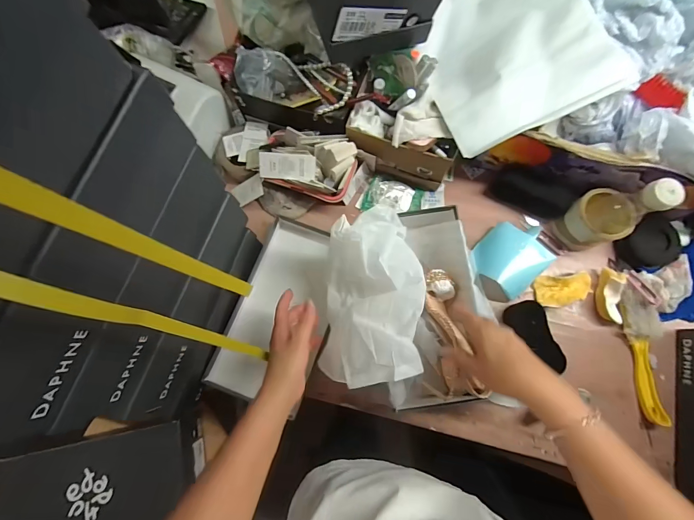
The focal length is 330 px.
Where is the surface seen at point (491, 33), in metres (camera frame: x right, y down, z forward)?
(0.226, -0.355, 0.523)

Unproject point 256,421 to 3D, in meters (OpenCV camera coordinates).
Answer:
(-0.100, 0.178, 0.369)

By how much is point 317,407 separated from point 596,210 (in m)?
0.644

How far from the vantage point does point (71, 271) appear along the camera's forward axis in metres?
0.256

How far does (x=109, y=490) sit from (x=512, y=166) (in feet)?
2.823

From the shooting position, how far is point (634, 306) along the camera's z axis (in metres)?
0.554

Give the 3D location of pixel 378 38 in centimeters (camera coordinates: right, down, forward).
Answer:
(5.2, -36.3, 54.7)

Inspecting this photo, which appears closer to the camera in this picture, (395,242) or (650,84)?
(395,242)

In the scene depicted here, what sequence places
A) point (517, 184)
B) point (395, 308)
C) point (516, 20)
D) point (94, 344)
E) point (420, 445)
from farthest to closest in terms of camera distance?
point (420, 445) → point (517, 184) → point (516, 20) → point (395, 308) → point (94, 344)

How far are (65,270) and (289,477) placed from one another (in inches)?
22.87

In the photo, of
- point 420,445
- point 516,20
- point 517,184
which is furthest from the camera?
point 420,445

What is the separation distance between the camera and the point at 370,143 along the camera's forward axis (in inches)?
21.88

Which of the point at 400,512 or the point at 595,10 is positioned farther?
the point at 595,10

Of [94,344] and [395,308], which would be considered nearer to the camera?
[94,344]

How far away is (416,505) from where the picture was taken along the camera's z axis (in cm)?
34.5

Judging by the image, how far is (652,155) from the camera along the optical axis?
1.533 ft

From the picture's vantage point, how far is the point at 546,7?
0.489 meters

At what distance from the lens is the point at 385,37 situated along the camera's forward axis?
21.74 inches

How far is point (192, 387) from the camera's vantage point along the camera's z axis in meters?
0.510

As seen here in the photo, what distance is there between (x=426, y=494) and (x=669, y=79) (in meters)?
0.695

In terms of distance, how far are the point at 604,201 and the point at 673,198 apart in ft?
0.332

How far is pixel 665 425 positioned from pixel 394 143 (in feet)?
2.005

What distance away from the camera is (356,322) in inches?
17.21
